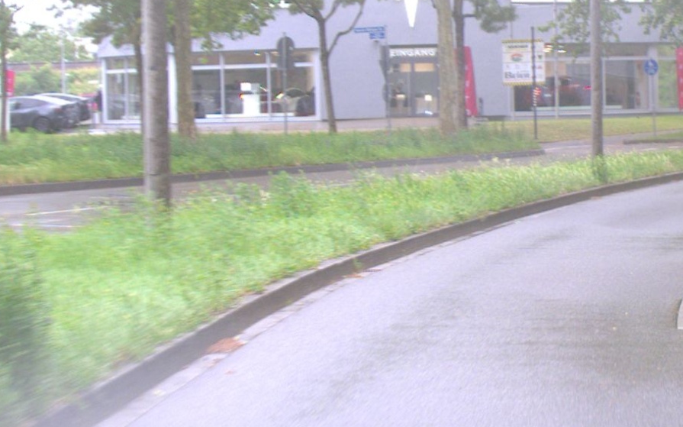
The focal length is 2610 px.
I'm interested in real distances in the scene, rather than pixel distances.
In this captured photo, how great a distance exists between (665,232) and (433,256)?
6585mm

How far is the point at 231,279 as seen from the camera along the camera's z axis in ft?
58.1

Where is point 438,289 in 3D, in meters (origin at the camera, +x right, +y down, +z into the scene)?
(0.83, 0.64, 22.47)

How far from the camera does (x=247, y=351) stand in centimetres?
1652

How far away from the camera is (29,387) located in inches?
441

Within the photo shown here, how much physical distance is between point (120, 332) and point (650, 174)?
35.1 metres

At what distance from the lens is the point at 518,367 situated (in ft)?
52.2

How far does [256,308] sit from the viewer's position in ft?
59.8

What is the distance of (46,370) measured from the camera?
11.4 m

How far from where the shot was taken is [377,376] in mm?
15241

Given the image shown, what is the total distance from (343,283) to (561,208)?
16.6m

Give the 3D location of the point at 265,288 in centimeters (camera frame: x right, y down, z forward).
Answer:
(-55, 54, 1906)

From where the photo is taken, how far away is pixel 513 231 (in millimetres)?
33124

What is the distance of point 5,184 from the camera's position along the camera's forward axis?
42.9 metres

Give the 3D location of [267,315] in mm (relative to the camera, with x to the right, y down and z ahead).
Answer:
(-505, 693, 18013)
